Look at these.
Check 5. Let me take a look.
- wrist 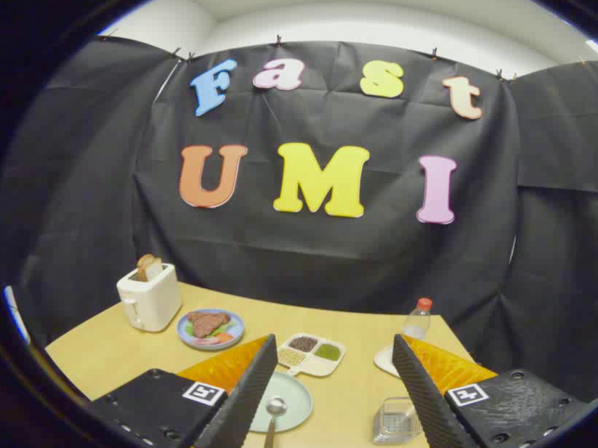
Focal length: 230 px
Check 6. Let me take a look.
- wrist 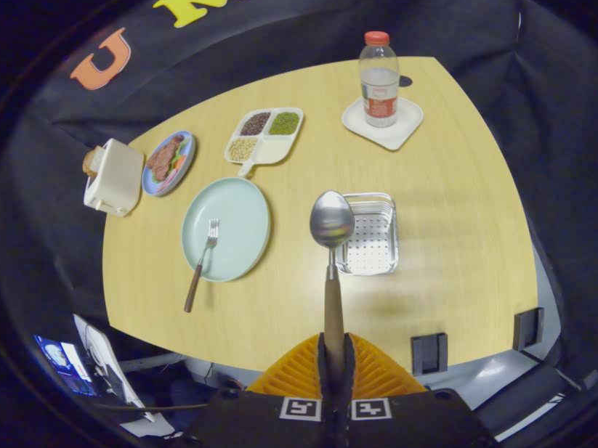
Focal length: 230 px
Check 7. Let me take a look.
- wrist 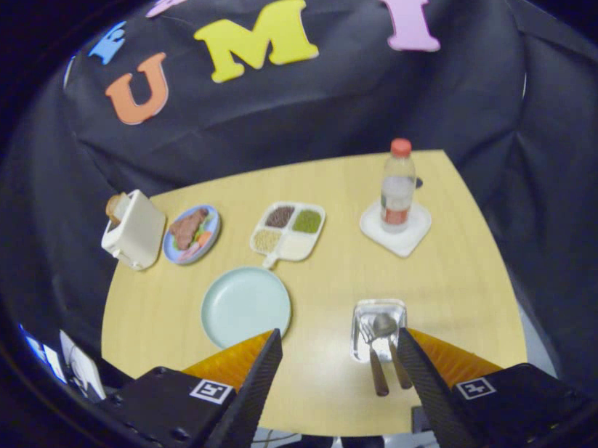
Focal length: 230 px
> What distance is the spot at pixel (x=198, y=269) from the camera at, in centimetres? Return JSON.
{"value_cm": 54.7}
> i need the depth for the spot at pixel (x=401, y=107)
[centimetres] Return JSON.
{"value_cm": 58.5}
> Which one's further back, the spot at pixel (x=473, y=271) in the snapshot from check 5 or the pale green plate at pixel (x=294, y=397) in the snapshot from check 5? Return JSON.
{"value": "spot at pixel (x=473, y=271) in the snapshot from check 5"}
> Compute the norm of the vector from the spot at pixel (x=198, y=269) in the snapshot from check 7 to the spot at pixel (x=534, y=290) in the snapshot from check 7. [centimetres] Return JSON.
{"value_cm": 121.4}
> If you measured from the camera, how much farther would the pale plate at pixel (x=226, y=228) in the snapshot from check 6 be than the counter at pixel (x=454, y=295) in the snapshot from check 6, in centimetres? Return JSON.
{"value_cm": 16.1}
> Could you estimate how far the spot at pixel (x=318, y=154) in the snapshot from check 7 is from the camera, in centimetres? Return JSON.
{"value_cm": 76.8}
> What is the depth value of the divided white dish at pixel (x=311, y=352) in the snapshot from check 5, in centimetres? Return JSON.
{"value_cm": 49.9}
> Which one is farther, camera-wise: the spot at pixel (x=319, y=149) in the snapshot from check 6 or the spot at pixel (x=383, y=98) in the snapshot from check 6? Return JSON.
{"value": "spot at pixel (x=319, y=149) in the snapshot from check 6"}
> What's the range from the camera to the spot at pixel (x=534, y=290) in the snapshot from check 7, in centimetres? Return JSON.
{"value_cm": 53.6}
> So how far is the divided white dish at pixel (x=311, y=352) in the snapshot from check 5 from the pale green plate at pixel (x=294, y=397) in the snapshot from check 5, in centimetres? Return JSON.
{"value_cm": 17.0}
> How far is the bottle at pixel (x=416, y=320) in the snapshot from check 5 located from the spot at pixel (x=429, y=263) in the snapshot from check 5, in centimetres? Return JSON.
{"value_cm": 45.1}
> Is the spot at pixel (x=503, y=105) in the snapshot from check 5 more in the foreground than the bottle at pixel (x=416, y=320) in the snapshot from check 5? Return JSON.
{"value": false}
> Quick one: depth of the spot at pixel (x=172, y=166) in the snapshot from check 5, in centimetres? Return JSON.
{"value_cm": 88.6}
